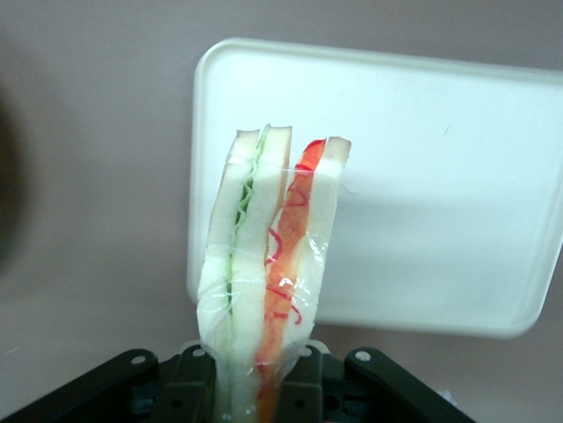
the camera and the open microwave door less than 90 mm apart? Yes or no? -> Can't see any open microwave door.
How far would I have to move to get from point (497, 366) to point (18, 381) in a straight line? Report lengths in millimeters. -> 551
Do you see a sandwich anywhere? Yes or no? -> Yes.
